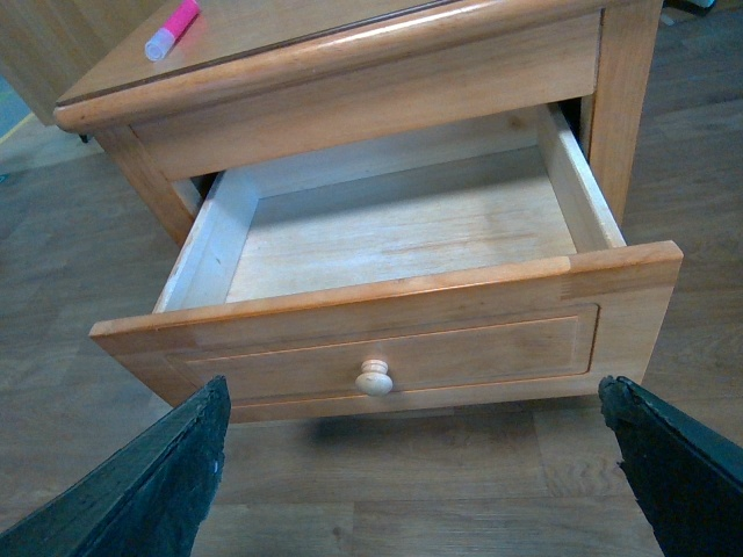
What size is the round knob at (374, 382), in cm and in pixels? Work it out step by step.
Actual span ≈ 2.3 cm
Endpoints: (374, 360), (374, 395)
Span in the image = 395 - 360 = 35 px
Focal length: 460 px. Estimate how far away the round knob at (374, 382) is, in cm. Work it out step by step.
Distance = focal length * actual span / span in the image = 460 * 2.3 / 35 = 30.2 cm
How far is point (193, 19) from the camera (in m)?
0.448
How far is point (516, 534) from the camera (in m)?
0.521
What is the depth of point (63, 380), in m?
0.907
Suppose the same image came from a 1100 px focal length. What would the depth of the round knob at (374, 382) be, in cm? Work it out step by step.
Distance = focal length * actual span / span in the image = 1100 * 2.3 / 35 = 72.3 cm
